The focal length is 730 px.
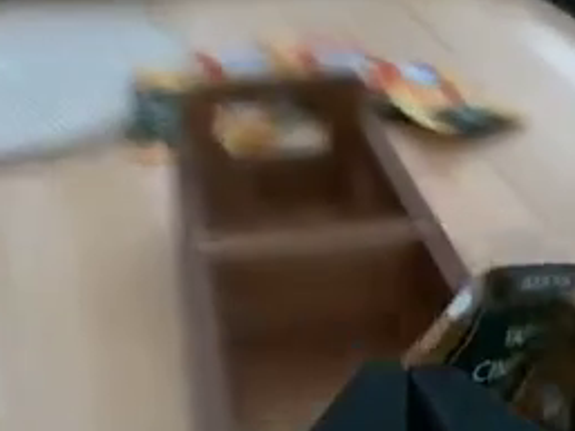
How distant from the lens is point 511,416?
8.0cm

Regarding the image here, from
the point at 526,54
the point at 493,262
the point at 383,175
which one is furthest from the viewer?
the point at 526,54

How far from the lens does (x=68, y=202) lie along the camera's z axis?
0.323m

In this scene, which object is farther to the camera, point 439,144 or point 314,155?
point 439,144

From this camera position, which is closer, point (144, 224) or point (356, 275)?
point (356, 275)

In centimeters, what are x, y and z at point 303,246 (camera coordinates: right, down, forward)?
(0.5, 0.9, 21.2)

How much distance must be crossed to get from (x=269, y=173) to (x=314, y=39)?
0.229 meters

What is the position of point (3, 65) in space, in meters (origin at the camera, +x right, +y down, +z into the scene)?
(-0.162, -0.086, 0.434)

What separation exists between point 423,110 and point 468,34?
0.150m

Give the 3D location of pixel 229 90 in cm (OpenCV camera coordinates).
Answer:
(-2.1, -4.6, 27.5)

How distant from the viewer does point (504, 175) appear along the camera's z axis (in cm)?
34.3

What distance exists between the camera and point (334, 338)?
235mm

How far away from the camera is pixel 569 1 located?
544 mm

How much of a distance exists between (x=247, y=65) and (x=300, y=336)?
223mm

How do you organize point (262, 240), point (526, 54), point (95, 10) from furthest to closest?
point (95, 10) > point (526, 54) > point (262, 240)

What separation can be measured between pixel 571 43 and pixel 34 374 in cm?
41.2

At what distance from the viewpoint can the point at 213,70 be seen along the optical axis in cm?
41.2

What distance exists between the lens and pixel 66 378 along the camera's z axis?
23.4cm

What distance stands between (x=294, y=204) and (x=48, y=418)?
0.413 ft

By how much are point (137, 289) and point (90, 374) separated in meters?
0.044

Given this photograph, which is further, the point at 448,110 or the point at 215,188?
the point at 448,110

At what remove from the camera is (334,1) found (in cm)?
56.1

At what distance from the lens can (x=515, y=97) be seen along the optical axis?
417 millimetres
